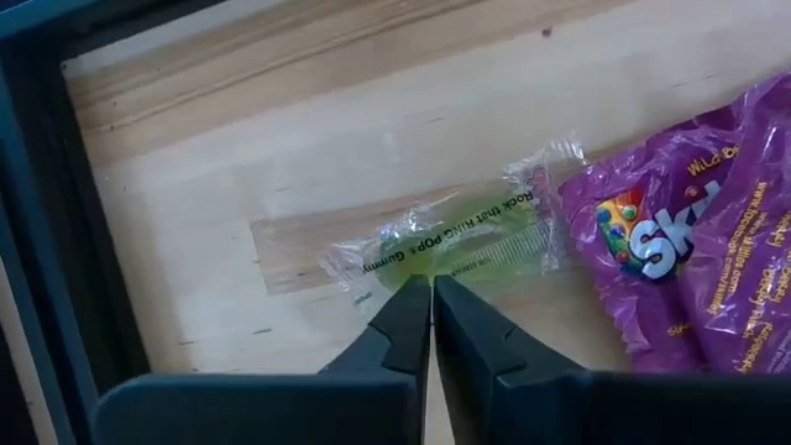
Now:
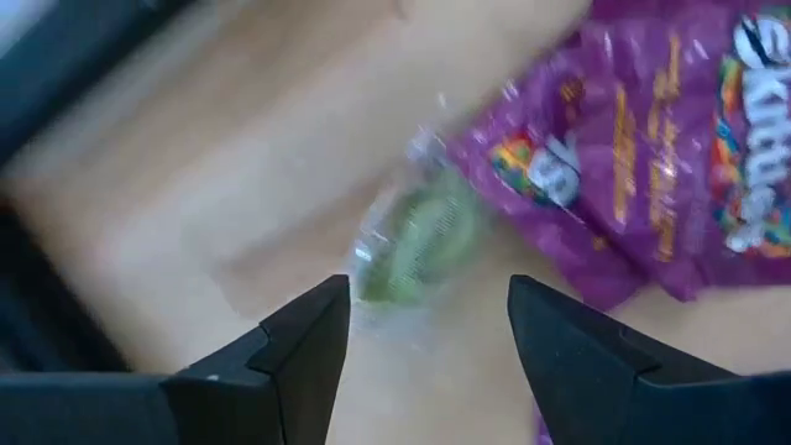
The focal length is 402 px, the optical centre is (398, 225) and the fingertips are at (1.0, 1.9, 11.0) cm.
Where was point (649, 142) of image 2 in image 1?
[771, 249]
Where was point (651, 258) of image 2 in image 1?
[726, 362]
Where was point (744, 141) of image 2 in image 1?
out of view
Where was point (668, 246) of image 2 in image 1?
[751, 357]
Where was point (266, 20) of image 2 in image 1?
out of view
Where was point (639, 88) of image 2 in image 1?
[780, 191]
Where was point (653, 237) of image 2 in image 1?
[736, 341]
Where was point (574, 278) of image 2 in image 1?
[634, 355]
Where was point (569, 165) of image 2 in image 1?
[670, 240]
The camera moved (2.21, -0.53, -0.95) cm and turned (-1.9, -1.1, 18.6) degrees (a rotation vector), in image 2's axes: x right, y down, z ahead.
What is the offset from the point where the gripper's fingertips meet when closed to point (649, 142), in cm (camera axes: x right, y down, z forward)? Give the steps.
Match in image 1: (771, 249)
Lens distortion: small
Corrected for the turn = (771, 249) rotated by (1.9, 1.1, -18.6) degrees = (773, 112)
Shift in x = 773 - 649 = 124 px
Pixels from centre = 773 - 398 = 375 px
Depth = (focal length · move right - pixels from centre · move ahead) / shift = (402 · 2.21 - 375 · (-0.95)) / 124 = (888.42 - (-356.25)) / 124 = 1244.67 / 124 = 10.0 cm
Right of the camera = (x - centre x) · depth / focal length = (649 - 398) · 10.0 / 402 = 6.2 cm
Down from the camera = (y - centre y) · depth / focal length = (142 - 225) · 10.0 / 402 = -2.1 cm
From the fingertips = (right, down, depth) - fingertips = (6.2, -2.1, 10.0) - (1.0, 1.9, 11.0) = (5.2, -4.0, -1.0) cm
Would closing now pinch that exact spot? no
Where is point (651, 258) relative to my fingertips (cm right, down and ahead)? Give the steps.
Match in image 1: (726, 362)
Lens distortion: small
Corrected for the turn = (726, 362) rotated by (1.9, 1.1, -18.6) degrees = (762, 236)
Shift in x = 762 - 651 = 111 px
Pixels from centre = 762 - 398 = 364 px
Depth = (focal length · move right - pixels from centre · move ahead) / shift = (402 · 2.21 - 364 · (-0.95)) / 111 = (888.42 - (-345.8)) / 111 = 1234.22 / 111 = 11.1 cm
Right of the camera = (x - centre x) · depth / focal length = (651 - 398) · 11.1 / 402 = 7.0 cm
Down from the camera = (y - centre y) · depth / focal length = (258 - 225) · 11.1 / 402 = 0.9 cm
From the fingertips = (right, down, depth) - fingertips = (7.0, 0.9, 11.1) - (1.0, 1.9, 11.0) = (6.0, -1.0, 0.1) cm
Would closing now pinch that exact spot? no
